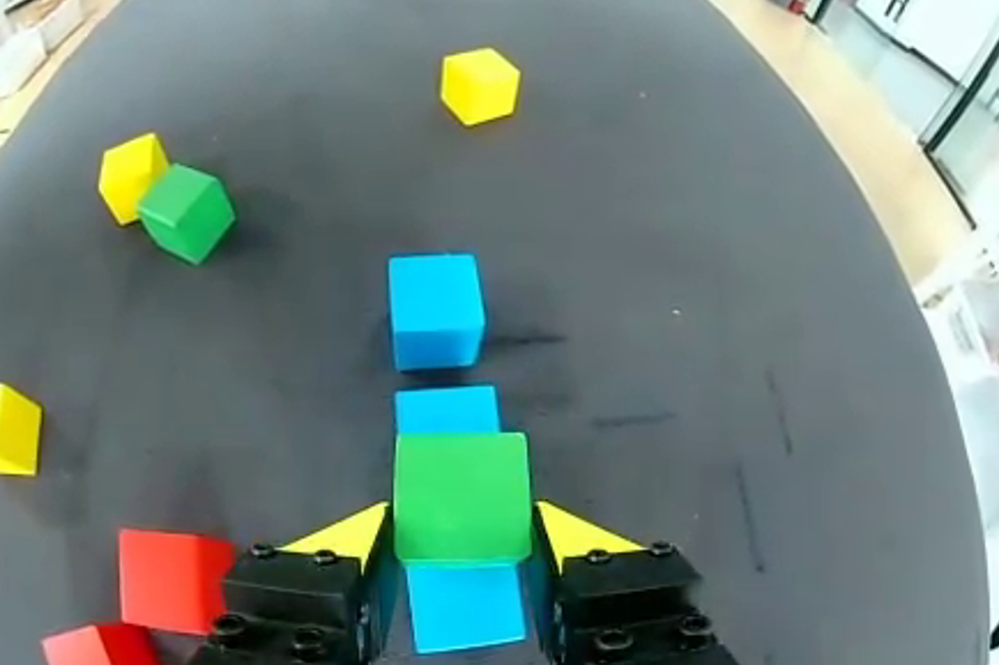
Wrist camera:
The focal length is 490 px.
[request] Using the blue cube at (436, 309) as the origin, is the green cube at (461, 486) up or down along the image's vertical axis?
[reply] down
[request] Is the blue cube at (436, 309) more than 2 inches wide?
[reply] No.
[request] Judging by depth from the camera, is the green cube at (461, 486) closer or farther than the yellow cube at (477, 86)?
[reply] closer
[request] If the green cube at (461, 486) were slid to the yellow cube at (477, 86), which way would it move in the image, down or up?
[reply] up
